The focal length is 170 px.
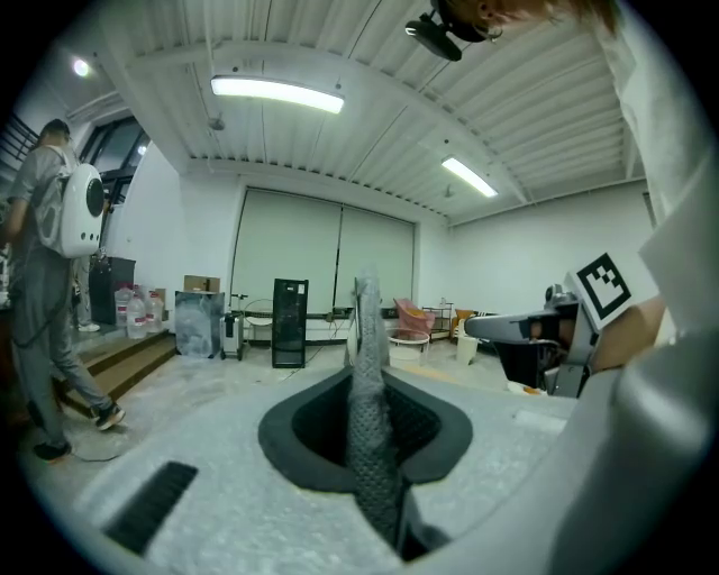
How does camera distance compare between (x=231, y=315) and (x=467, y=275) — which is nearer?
(x=231, y=315)

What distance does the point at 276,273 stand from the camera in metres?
2.707

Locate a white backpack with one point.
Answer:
[81, 213]

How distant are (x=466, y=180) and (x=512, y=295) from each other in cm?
235.5

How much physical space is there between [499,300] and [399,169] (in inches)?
123.82

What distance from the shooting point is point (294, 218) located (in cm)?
281.6

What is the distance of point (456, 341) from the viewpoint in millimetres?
3138

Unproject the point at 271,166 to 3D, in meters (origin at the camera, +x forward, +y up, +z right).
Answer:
(2.356, 1.960, -1.498)

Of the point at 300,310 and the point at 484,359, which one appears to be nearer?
the point at 300,310

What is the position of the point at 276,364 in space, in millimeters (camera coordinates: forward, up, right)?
(1776, -982, -981)

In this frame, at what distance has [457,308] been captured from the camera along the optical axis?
369.7 centimetres

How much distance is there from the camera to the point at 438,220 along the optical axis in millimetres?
3834

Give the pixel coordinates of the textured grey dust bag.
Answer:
(367, 393)

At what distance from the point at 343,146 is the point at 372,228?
169.3 centimetres

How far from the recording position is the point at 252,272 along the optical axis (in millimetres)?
2531

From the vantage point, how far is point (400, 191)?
3111 millimetres

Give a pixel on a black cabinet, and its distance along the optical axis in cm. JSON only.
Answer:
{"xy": [291, 325], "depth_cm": 186.2}

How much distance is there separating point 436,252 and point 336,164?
2893mm

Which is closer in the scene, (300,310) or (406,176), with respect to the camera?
(300,310)

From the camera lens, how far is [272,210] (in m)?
2.655
